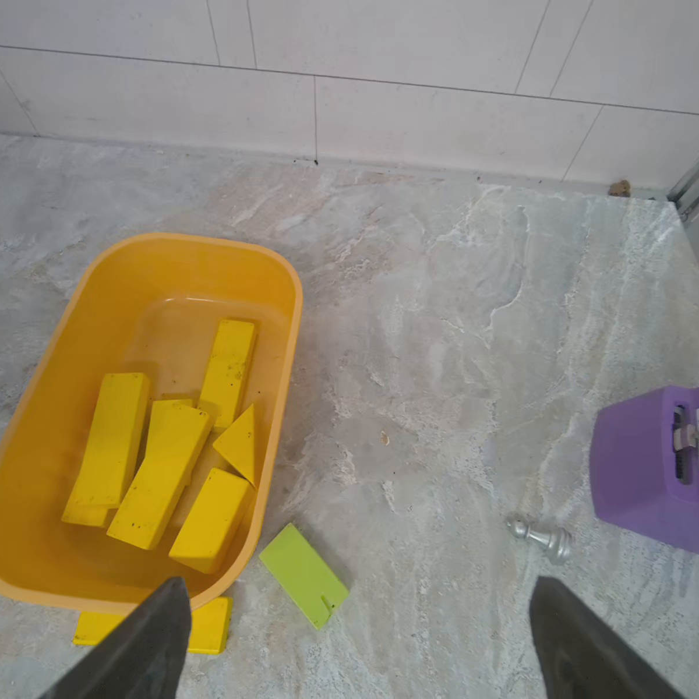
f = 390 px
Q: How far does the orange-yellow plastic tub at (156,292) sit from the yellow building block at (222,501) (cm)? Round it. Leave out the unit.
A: 19
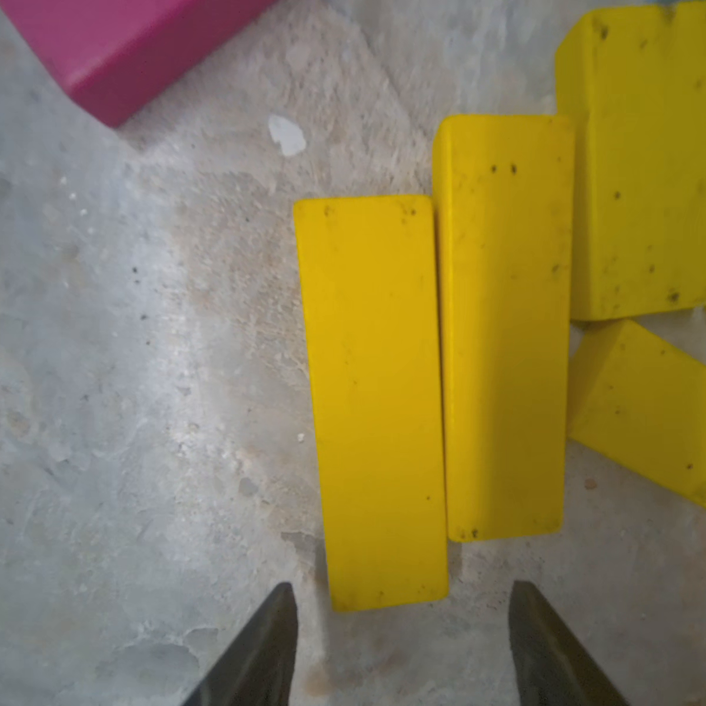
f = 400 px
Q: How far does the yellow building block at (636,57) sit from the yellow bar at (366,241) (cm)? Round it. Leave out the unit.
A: 7
